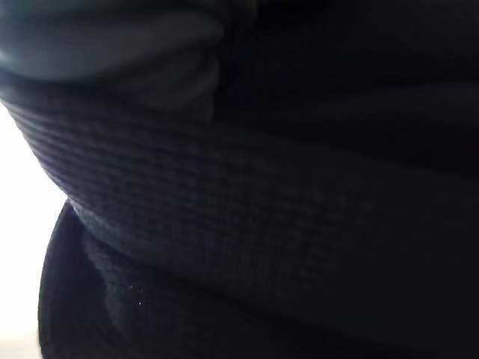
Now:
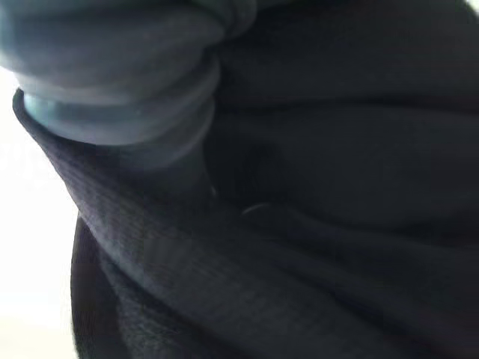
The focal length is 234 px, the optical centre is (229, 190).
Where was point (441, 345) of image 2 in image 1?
out of view
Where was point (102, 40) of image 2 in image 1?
on the gripper
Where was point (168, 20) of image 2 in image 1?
on the gripper
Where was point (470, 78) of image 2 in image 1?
out of view
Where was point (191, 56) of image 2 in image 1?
on the gripper
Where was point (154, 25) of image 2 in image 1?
on the gripper
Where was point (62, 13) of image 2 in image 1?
on the gripper
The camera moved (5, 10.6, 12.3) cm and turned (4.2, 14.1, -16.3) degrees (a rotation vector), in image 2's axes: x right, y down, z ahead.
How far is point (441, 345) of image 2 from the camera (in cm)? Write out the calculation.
Same point in image 1: out of view, so can't triangulate
Estimated depth ≈ 6.2 cm
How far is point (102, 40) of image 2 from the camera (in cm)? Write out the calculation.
Same point in image 1: it moves with the camera, so can't triangulate
Estimated depth ≈ 3.7 cm
